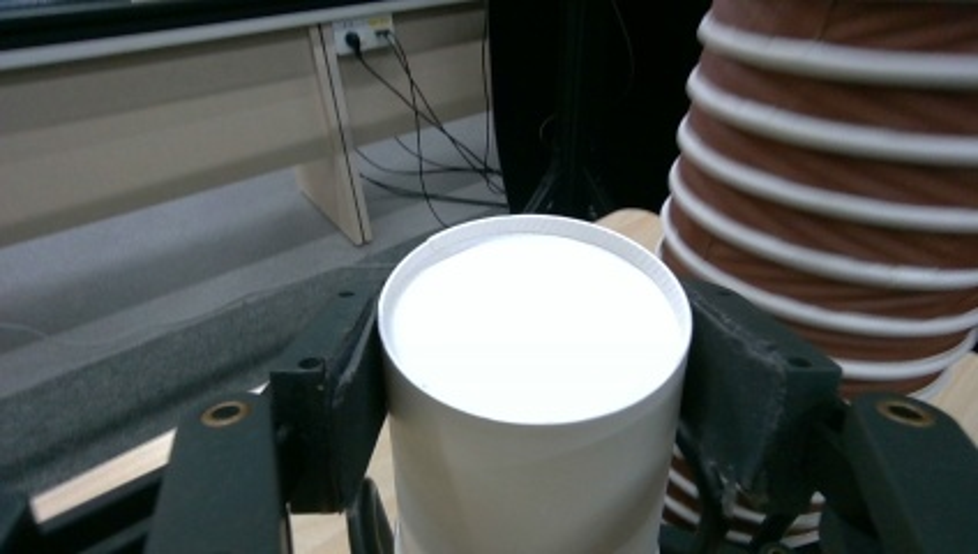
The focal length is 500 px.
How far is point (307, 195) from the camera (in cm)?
190.6
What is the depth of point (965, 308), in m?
0.114
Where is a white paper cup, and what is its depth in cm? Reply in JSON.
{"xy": [533, 310], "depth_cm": 9.0}
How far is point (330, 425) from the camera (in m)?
0.070
